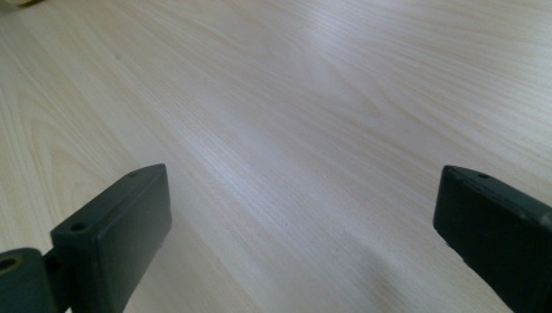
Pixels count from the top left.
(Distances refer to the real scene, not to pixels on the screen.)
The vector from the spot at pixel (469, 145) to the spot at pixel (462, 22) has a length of 12.3 cm.
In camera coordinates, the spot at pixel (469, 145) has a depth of 16.7 cm.
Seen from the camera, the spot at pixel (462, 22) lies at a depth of 22.7 cm.
